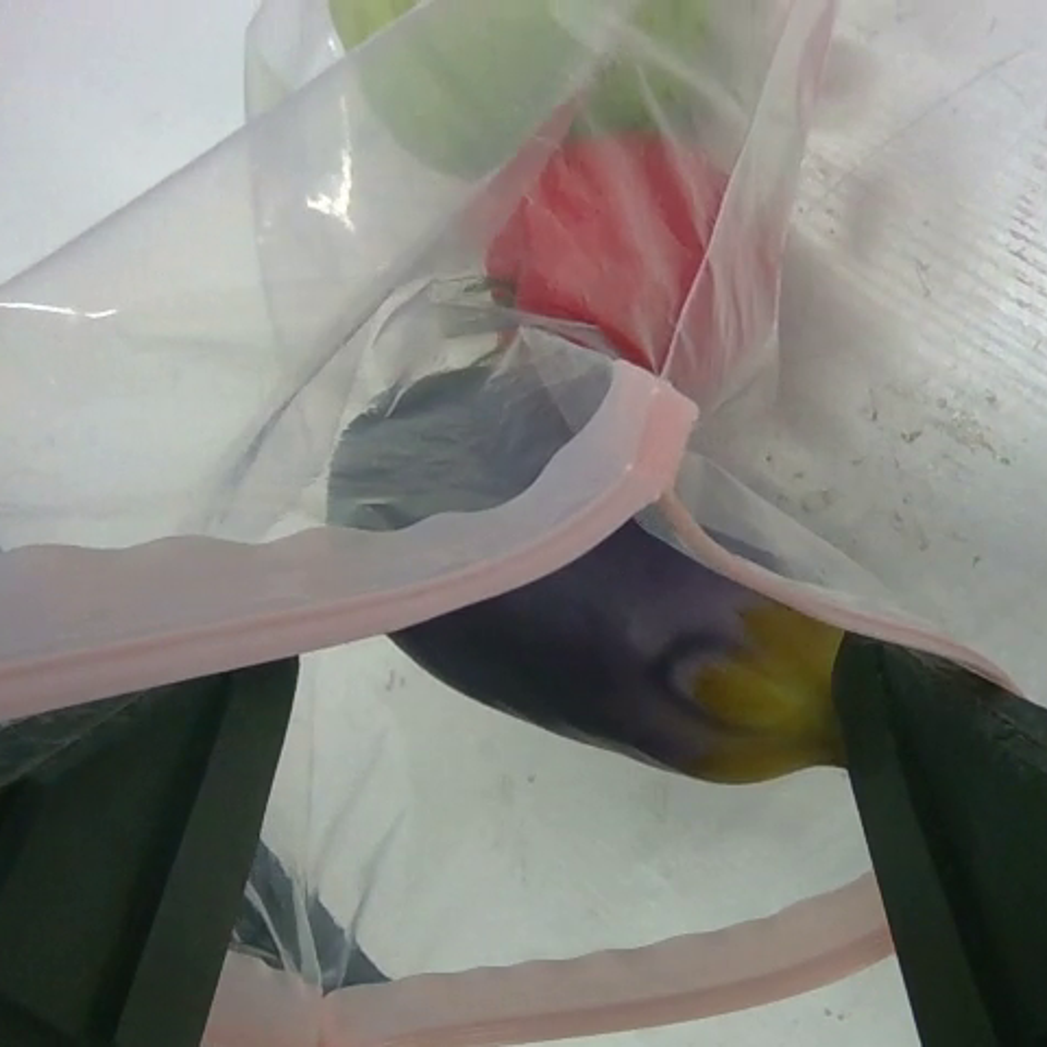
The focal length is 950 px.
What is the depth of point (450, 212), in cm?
30.2
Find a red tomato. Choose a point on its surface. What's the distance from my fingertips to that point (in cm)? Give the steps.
Where the fingertips would meet: at (560, 638), depth ≈ 14.9 cm
Red tomato: at (596, 251), depth ≈ 23.2 cm
Forward = object depth − fingertip depth = 23.2 − 14.9 = 8.3 cm
Right of the fingertips ≈ 0.7 cm
Down from the fingertips ≈ -8.4 cm
Distance = √(forward² + right² + down²) = √(8.3² + 0.7² + (-8.4)²) = 11.8 cm
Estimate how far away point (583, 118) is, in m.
0.25
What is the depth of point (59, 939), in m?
0.08
